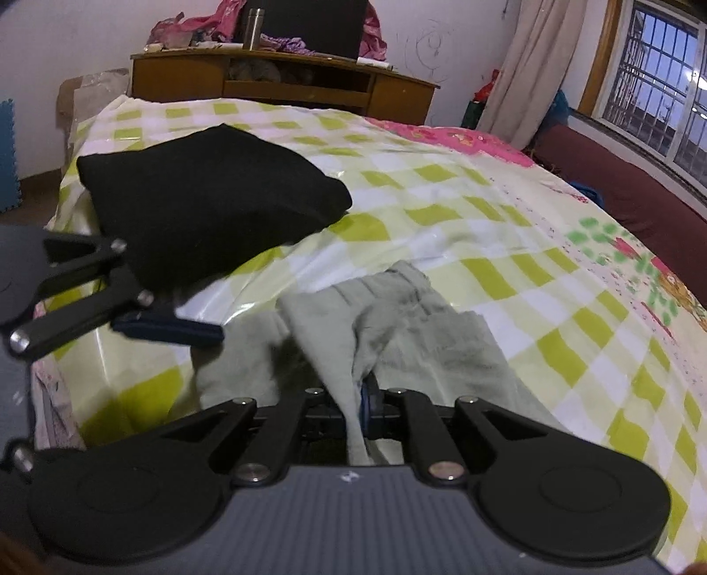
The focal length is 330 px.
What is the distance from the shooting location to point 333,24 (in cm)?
122.0

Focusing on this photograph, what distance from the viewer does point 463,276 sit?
296 mm

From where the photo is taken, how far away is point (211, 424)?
0.078m

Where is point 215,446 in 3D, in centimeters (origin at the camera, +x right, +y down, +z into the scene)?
(-2.8, 3.2, 6.1)

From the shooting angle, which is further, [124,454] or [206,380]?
[206,380]

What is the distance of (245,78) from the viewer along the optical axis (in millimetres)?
1016

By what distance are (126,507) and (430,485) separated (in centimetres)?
5.3

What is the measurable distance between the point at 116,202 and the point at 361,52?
1757mm

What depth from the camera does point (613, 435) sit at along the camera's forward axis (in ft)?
0.645

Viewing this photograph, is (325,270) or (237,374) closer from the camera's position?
(237,374)

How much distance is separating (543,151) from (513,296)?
2.133 m

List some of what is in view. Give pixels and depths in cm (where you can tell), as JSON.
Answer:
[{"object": "pants", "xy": [415, 327]}, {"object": "bed", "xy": [507, 212], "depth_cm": 48.5}]

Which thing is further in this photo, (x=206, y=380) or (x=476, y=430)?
(x=206, y=380)

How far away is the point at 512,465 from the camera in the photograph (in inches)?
2.08

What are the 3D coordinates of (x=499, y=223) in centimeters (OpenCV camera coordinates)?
(20.9, -10.1, 41.6)

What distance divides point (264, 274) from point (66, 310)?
0.541 feet

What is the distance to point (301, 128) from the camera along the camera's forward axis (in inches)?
24.52

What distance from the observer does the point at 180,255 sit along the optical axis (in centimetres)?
20.9
